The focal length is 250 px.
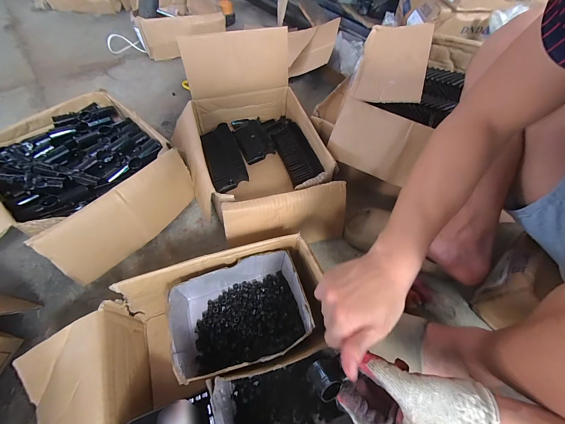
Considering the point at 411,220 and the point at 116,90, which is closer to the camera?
the point at 411,220

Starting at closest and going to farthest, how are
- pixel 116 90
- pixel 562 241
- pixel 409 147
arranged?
pixel 562 241 < pixel 409 147 < pixel 116 90

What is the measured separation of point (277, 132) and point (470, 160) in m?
0.492

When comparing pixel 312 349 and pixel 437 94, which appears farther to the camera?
pixel 437 94

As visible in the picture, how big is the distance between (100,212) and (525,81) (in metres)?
0.633

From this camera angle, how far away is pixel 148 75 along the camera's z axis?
967 mm

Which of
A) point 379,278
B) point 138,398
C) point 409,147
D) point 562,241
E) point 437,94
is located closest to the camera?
point 379,278

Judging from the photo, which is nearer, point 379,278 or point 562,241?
point 379,278

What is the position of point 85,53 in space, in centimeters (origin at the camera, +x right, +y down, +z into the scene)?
(-81.8, -65.6, 104.2)

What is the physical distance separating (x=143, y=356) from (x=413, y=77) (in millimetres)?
747

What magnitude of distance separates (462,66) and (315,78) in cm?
49.4

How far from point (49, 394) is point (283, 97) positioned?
76.2 centimetres

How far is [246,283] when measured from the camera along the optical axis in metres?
0.503

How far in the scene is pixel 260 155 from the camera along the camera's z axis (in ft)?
2.174

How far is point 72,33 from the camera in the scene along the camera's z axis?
113.9 centimetres

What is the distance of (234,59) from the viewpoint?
617 millimetres

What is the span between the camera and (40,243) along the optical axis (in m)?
0.415

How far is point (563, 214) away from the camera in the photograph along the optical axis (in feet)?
1.326

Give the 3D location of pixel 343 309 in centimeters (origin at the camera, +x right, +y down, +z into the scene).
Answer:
(6.8, 10.7, 27.6)

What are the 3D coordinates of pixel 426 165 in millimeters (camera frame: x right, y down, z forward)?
(187, -61, 326)

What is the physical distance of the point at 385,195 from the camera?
2.232 feet

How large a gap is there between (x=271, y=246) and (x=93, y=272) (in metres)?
0.351

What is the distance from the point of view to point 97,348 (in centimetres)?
33.1
